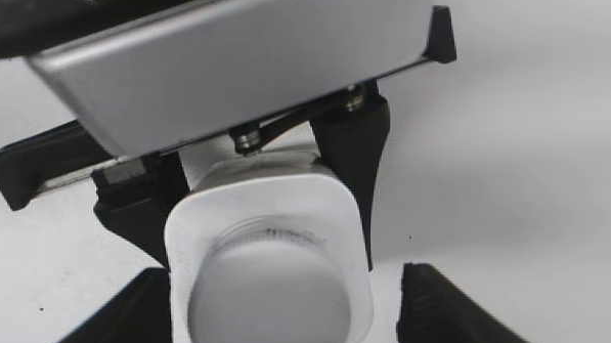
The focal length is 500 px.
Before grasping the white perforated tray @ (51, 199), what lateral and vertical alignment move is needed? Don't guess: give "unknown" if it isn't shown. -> unknown
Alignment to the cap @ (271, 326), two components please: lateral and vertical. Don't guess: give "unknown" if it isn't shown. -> Jog 0.4 centimeters left and 0.3 centimeters down.
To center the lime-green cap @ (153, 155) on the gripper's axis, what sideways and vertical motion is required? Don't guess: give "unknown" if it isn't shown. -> unknown
